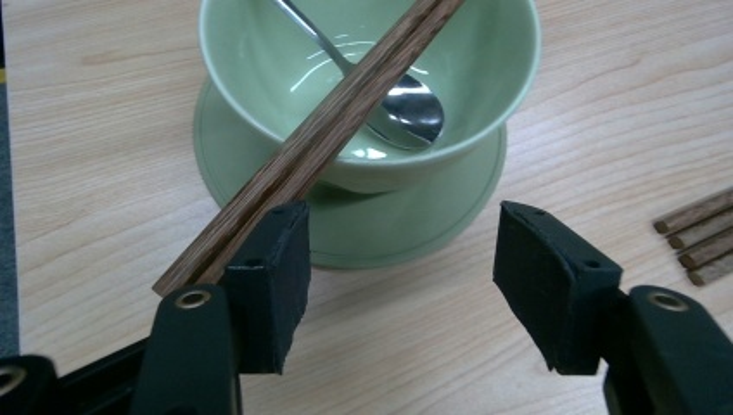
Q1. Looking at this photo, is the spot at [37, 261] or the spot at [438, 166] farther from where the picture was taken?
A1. The spot at [37, 261]

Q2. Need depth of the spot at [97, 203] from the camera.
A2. Around 0.172m

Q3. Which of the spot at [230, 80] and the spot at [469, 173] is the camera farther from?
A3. The spot at [469, 173]

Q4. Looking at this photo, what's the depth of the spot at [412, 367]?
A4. Around 0.155m

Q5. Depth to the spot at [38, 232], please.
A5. Around 0.166m

